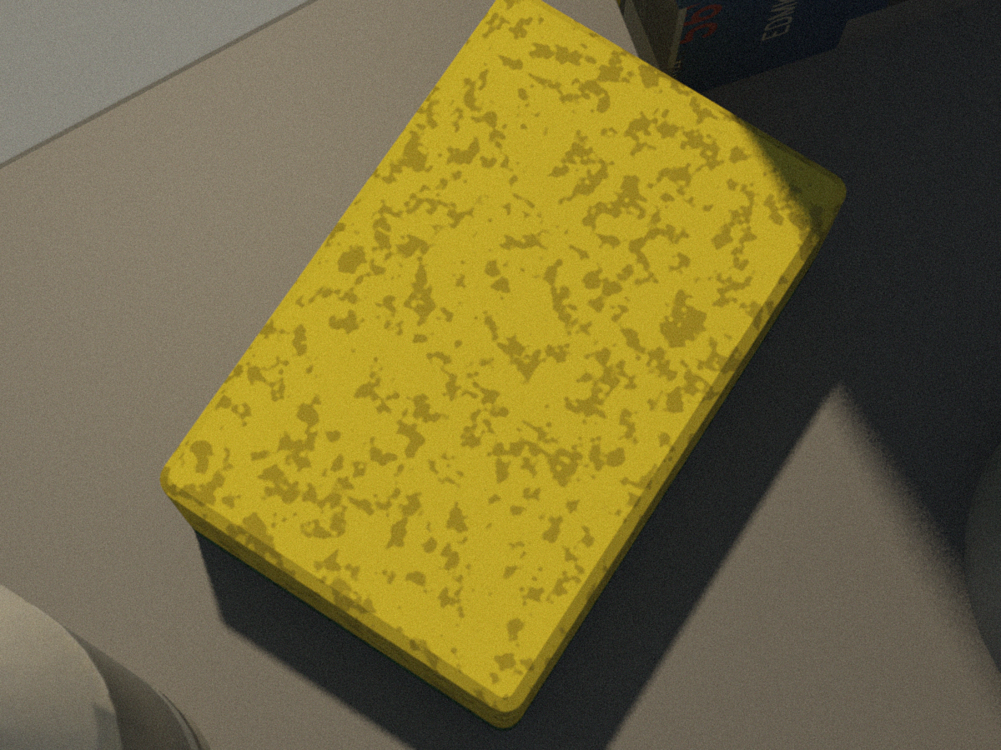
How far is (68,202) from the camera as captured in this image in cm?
38.1

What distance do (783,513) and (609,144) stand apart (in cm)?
7.7

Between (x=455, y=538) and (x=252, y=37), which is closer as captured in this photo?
(x=455, y=538)

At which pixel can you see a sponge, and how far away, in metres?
(504,356), 0.332 metres

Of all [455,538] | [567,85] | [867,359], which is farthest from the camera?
[867,359]

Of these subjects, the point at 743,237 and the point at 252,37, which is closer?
the point at 743,237

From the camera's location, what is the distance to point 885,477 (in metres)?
0.37

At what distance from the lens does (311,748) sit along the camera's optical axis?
353 millimetres

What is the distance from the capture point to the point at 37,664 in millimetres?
233

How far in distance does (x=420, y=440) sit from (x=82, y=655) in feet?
0.29

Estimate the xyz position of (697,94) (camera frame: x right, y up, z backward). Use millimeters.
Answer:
(35, 50, -347)

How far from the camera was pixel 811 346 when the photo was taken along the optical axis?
0.37 m

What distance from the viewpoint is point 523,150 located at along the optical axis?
1.123 feet

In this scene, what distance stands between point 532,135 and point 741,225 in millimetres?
40

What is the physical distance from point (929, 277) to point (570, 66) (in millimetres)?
84

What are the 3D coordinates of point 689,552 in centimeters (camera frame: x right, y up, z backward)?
(3.5, -3.3, -36.3)

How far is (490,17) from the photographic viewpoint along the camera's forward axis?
1.146 feet

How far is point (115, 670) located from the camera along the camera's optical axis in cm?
28.0
